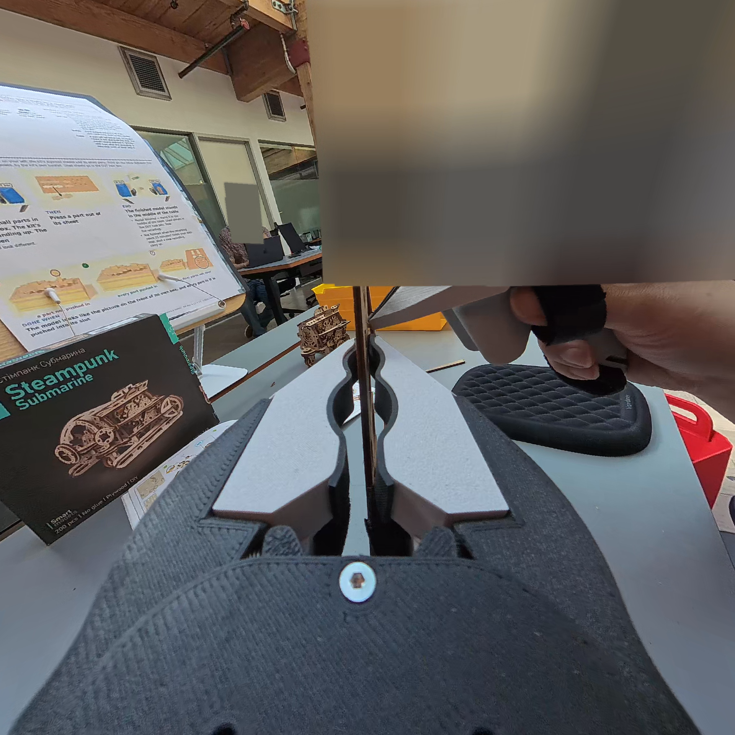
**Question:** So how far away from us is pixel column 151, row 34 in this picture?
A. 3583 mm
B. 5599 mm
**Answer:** A.

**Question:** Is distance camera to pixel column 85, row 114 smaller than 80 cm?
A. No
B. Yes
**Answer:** B.

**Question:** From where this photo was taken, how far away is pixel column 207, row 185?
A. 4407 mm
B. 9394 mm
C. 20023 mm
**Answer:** A.

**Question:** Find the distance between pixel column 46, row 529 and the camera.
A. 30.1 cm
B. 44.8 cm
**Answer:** A.

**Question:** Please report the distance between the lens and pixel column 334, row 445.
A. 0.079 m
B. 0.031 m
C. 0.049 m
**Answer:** A.

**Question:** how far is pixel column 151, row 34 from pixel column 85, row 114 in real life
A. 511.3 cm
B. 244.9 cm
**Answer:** A.

